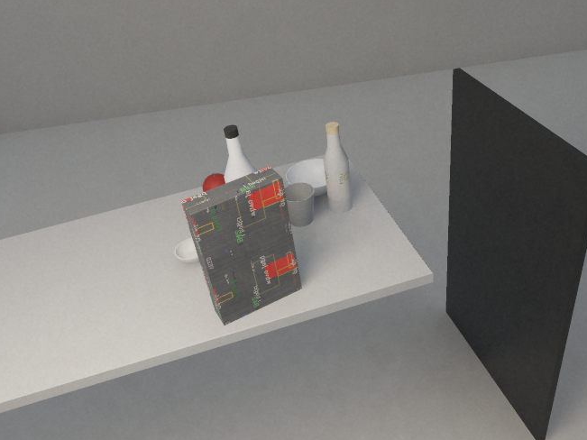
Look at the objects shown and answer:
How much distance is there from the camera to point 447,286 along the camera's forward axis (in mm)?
2142

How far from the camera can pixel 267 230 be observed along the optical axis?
111.1 centimetres

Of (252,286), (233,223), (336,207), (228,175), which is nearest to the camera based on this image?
(233,223)

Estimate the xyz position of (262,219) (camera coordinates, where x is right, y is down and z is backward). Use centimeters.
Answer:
(-5.9, -0.1, -109.3)

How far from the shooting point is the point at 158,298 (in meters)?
1.275

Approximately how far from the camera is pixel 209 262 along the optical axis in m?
1.083

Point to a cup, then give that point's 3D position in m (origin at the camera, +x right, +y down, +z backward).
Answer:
(300, 208), at (0.017, -0.027, -1.369)

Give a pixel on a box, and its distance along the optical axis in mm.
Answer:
(244, 243), 1101 mm

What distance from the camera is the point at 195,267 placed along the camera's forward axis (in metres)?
1.345

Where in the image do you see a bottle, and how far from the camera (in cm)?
[337,171], 136.2 cm

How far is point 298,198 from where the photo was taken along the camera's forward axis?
4.711 ft

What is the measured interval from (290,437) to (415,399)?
437 mm

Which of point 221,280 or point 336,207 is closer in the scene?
point 221,280

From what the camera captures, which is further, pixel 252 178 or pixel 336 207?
pixel 336 207

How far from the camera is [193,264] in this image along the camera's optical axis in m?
1.354

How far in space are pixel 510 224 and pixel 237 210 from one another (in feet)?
2.820

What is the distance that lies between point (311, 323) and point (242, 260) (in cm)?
122.3

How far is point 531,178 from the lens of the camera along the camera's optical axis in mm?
1404

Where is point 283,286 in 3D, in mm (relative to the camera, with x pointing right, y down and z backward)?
(-21, 139, -1206)

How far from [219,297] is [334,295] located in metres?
0.244
